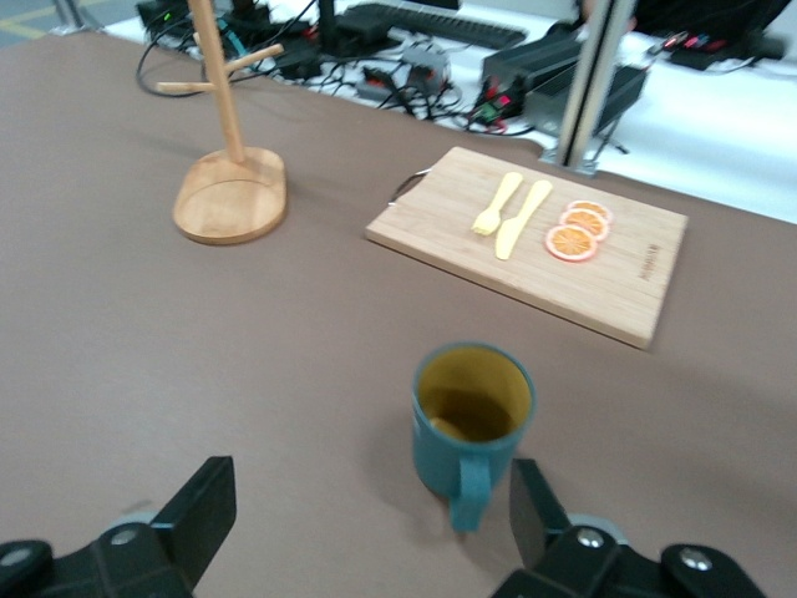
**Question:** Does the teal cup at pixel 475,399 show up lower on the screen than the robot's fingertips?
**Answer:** no

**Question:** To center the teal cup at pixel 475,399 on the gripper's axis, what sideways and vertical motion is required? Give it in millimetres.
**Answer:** 68 right, 32 down

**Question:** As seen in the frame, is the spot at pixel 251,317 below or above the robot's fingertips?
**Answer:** above

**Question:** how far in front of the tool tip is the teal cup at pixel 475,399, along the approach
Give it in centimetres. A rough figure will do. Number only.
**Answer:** 22

